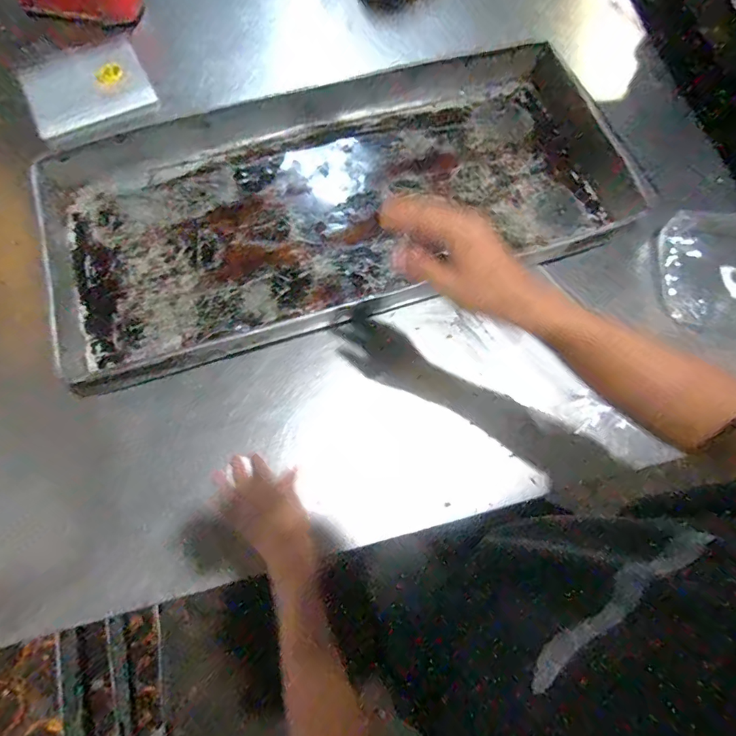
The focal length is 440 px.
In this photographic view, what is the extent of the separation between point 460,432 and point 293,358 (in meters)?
0.25

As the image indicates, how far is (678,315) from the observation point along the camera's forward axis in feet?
2.10

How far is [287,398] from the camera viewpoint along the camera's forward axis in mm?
597

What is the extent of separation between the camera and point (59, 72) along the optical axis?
735 millimetres

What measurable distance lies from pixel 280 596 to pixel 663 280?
65.8cm

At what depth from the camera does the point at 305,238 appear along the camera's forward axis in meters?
0.65

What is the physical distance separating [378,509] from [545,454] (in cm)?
22.9

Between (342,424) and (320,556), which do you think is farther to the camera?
(342,424)

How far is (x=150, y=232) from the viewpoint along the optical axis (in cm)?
66.5

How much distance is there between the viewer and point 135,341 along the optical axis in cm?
60.6

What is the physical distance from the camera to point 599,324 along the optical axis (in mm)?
346

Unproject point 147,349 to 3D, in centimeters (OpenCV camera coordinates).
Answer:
(-29.7, -2.4, 60.0)

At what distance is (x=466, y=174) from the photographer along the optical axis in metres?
0.71

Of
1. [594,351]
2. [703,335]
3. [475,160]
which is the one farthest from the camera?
[475,160]

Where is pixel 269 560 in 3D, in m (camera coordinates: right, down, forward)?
(-0.106, 0.209, 0.481)

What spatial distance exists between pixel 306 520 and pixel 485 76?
0.75m

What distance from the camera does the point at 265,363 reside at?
2.004 feet

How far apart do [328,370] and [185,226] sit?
1.034 ft

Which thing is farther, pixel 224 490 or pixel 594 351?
pixel 224 490

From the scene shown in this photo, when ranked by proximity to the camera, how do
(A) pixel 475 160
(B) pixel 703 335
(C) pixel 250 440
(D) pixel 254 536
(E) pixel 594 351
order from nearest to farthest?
(E) pixel 594 351 → (D) pixel 254 536 → (C) pixel 250 440 → (B) pixel 703 335 → (A) pixel 475 160

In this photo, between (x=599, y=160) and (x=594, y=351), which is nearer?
(x=594, y=351)

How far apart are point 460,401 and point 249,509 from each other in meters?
0.30

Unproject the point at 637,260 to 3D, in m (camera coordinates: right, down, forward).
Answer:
(0.408, -0.162, 0.673)
